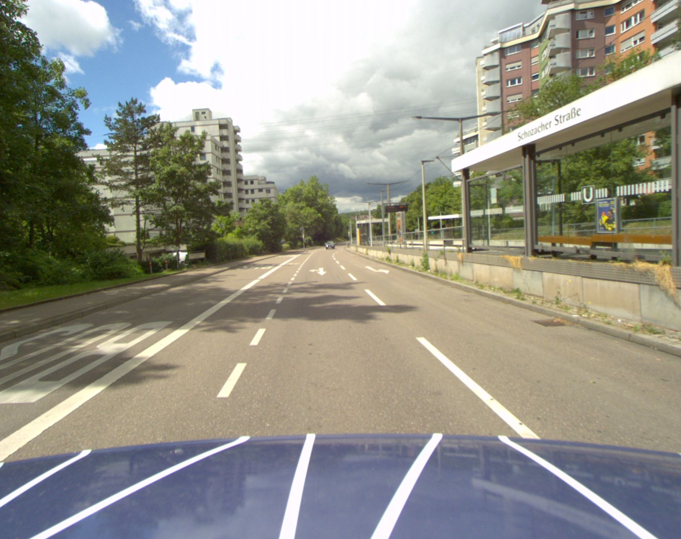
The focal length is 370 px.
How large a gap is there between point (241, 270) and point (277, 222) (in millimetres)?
26867

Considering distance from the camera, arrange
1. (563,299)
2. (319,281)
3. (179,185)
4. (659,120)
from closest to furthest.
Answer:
(659,120) < (563,299) < (319,281) < (179,185)

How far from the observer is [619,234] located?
20850mm

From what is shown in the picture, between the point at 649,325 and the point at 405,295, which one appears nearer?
the point at 649,325

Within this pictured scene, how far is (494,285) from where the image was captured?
34.4 ft

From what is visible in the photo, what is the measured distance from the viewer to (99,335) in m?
7.10

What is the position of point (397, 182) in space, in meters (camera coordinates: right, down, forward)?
(8.06, -12.84, 55.34)

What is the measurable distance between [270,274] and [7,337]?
43.9ft

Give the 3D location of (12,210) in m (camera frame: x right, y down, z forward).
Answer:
(-13.28, -2.37, 13.96)

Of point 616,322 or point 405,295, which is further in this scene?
point 405,295

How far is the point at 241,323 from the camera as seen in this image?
315 inches

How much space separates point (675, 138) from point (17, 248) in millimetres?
22620

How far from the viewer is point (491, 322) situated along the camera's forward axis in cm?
763

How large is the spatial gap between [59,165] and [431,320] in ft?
85.8

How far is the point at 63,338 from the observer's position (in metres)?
6.92

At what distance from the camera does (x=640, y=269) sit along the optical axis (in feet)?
20.3

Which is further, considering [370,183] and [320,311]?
[370,183]

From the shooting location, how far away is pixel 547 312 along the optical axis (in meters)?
7.83

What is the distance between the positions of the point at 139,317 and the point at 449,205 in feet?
201

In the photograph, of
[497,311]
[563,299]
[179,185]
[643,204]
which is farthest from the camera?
[179,185]

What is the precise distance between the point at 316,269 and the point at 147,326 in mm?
14739

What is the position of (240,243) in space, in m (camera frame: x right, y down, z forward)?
(-9.62, -2.43, 34.51)

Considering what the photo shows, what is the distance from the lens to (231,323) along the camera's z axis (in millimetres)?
7991
